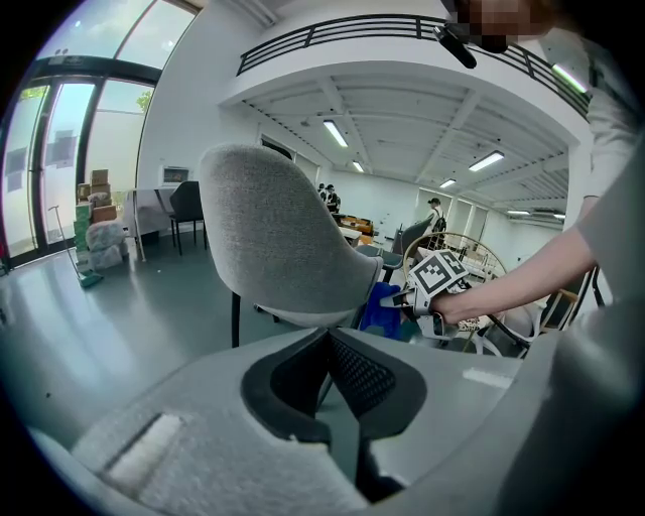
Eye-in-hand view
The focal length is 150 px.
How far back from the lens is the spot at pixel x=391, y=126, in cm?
228.7 cm
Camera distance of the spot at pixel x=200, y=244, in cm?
175.7 cm
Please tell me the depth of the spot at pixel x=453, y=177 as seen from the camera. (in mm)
3603 mm
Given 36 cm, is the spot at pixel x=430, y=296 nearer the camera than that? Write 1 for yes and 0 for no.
1
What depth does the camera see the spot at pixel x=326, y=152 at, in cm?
468.1 cm
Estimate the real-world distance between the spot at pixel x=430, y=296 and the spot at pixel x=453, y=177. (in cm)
567.1 cm
